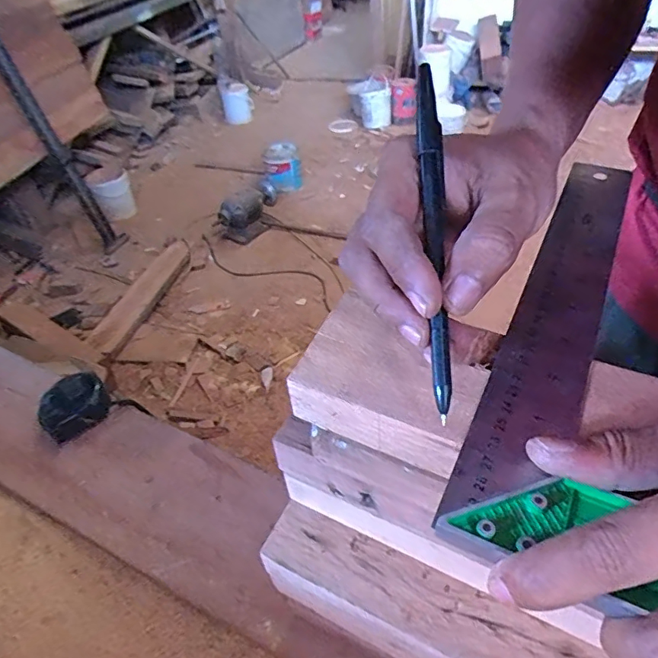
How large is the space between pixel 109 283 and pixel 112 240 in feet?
1.391

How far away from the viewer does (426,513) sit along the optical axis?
0.257m

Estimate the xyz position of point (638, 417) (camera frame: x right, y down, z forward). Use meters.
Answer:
(0.129, 0.037, 0.210)

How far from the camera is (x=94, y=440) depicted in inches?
20.22

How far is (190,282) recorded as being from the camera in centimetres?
213.1

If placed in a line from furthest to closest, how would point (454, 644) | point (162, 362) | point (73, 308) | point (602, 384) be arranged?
point (73, 308), point (162, 362), point (454, 644), point (602, 384)

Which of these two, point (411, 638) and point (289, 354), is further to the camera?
point (289, 354)

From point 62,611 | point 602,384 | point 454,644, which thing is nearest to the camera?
point 602,384

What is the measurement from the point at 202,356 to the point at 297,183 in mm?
1323

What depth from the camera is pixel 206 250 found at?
233.5 cm

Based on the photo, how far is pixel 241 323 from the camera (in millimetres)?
1891

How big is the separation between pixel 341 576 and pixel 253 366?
1.354 meters

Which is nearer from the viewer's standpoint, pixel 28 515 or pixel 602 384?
pixel 602 384

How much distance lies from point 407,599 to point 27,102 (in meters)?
2.191

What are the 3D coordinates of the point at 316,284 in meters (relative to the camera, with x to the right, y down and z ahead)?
(-0.052, -0.185, 2.097)

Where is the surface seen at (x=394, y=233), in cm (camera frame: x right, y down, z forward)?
(2.6, -3.8, 20.0)

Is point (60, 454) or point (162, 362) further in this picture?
point (162, 362)

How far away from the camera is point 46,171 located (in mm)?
2495

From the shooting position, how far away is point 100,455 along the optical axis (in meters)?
0.498

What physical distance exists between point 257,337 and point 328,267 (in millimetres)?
533

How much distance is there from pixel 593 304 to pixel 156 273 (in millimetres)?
2038

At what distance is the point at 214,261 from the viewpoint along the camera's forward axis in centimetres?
227.8

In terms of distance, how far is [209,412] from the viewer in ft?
4.835
